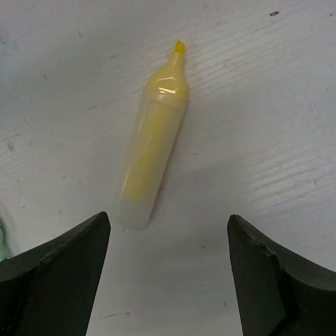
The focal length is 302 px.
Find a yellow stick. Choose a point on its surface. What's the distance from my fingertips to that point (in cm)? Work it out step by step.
Where the fingertips would meet: at (168, 222), depth ≈ 14.9 cm
Yellow stick: at (151, 150), depth ≈ 16.1 cm
Ahead = object depth − fingertip depth = 16.1 − 14.9 = 1.2 cm
Right of the fingertips ≈ -0.9 cm
Down from the fingertips ≈ -3.7 cm
Straight-line distance = √(ahead² + right² + down²) = √(1.2² + (-0.9)² + (-3.7)²) = 4.0 cm
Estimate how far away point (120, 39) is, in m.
0.16
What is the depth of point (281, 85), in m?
0.16
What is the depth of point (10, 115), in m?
0.17
